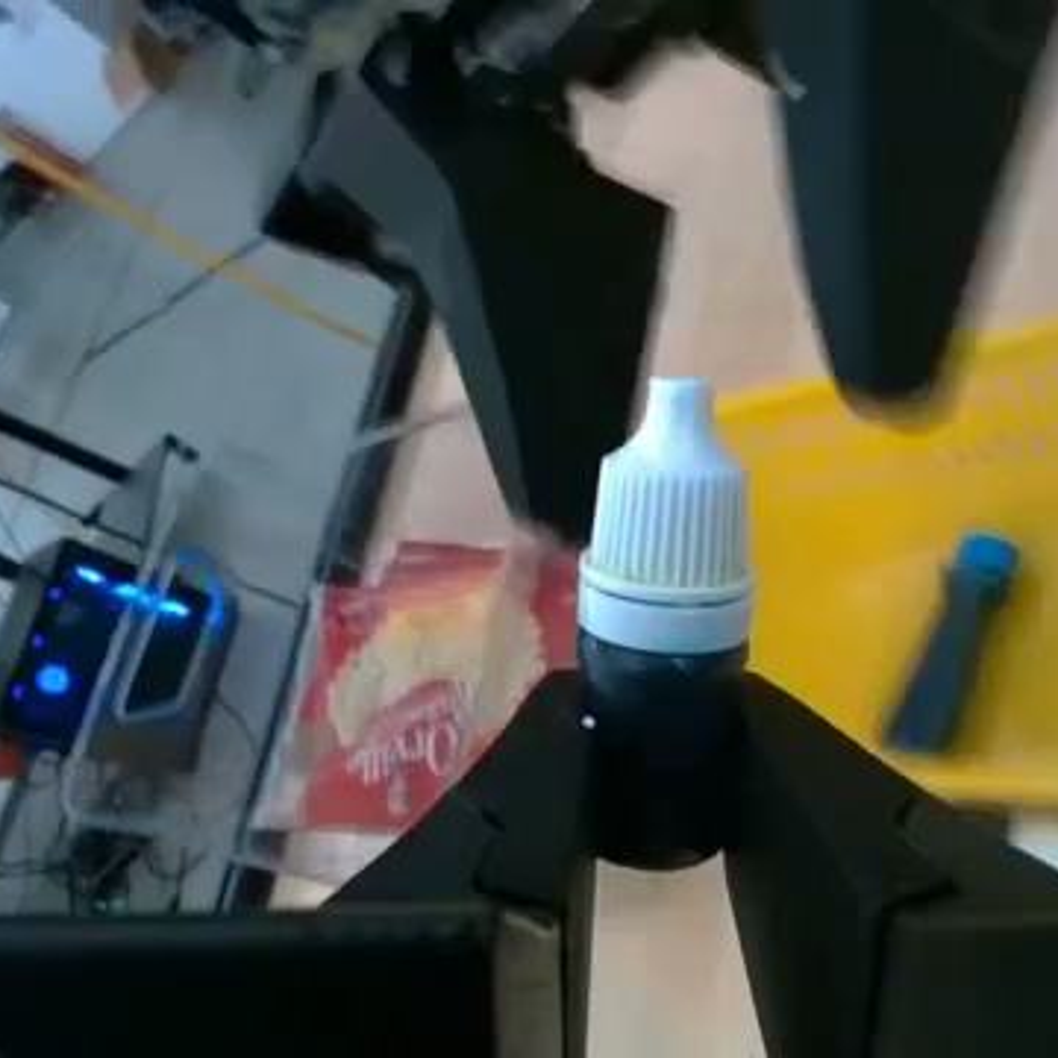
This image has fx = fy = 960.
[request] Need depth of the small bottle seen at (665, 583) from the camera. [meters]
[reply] ~0.089 m
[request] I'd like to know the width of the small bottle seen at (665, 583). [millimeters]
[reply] ~16 mm
